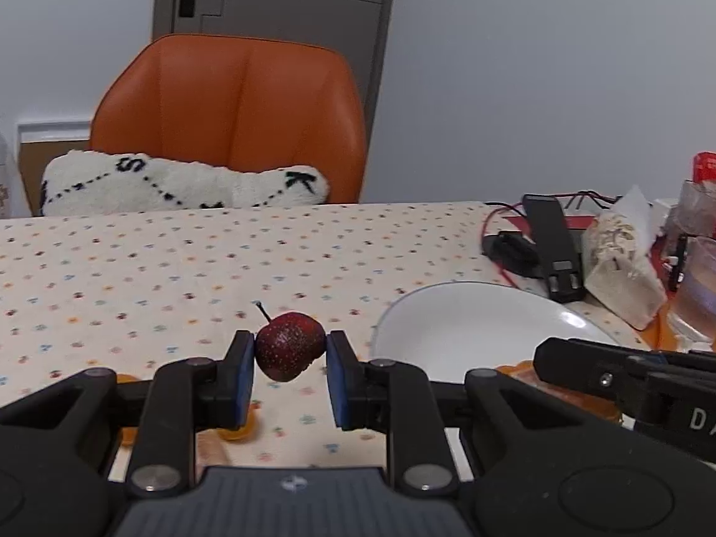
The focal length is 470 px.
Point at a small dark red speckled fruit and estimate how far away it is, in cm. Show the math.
Pixel: (288, 346)
Endpoints: (289, 381), (291, 312)
Size in pixels = √((291 - 289)² + (381 - 312)²) = 69 px
True size ≈ 2.3 cm
Depth = focal length × true size / size in pixels = 470 × 2.3 / 69 = 15.7 cm
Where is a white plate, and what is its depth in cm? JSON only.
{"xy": [460, 314], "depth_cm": 32.8}
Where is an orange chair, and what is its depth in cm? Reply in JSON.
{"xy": [229, 109], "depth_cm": 80.2}
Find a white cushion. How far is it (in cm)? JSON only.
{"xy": [186, 187], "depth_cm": 71.2}
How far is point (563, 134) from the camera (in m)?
0.97
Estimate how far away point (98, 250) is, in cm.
39.6
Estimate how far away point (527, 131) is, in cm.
108.9
